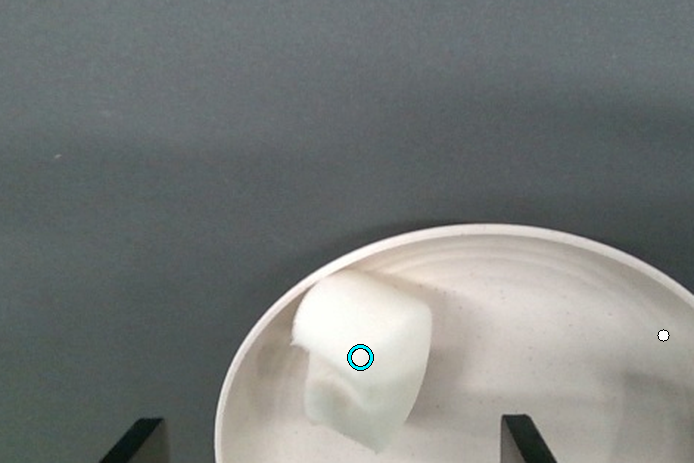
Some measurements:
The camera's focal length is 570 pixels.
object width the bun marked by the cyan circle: 5.0 centimeters.
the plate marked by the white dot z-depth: 19.8 centimeters.
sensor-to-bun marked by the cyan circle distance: 18.8 centimeters.
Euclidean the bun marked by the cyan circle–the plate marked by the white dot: 10.6 centimeters.
